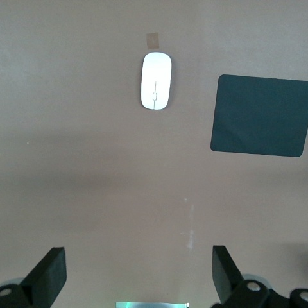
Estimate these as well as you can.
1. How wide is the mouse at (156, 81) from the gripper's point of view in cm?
Just about 6.0 centimeters.
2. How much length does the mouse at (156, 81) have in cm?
Maybe 11.4 centimeters.
